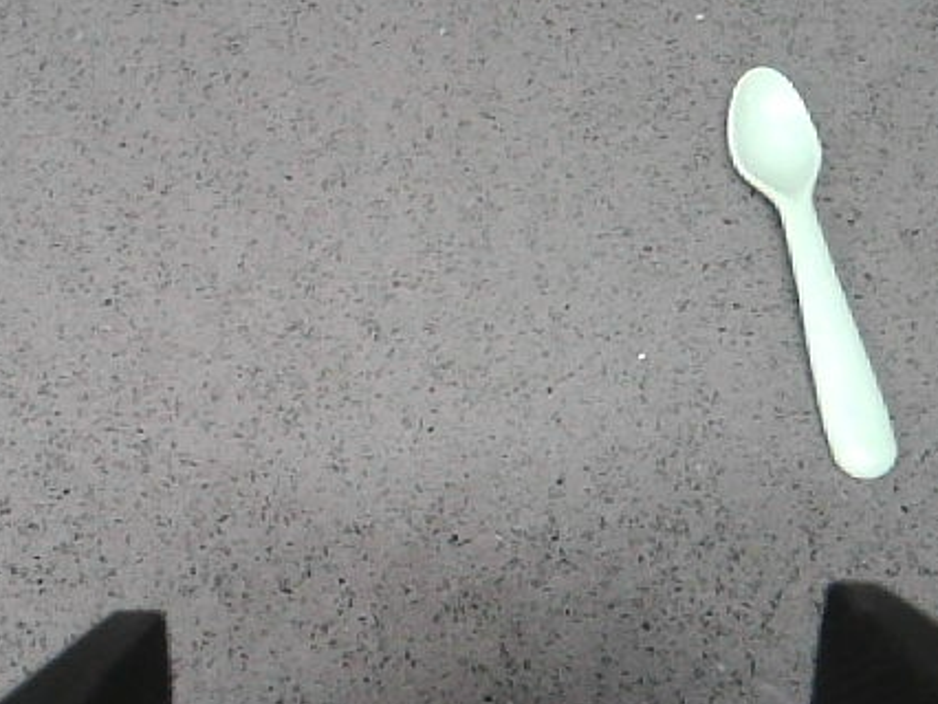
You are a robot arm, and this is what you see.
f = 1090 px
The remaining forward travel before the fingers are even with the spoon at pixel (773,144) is 0.303 metres.
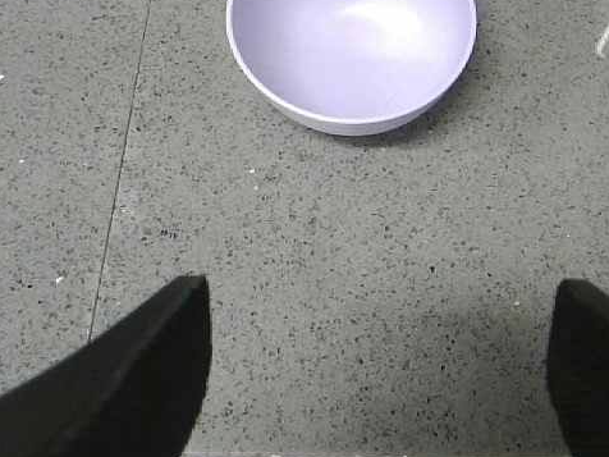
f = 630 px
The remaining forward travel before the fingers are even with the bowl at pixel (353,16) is 0.296 metres.
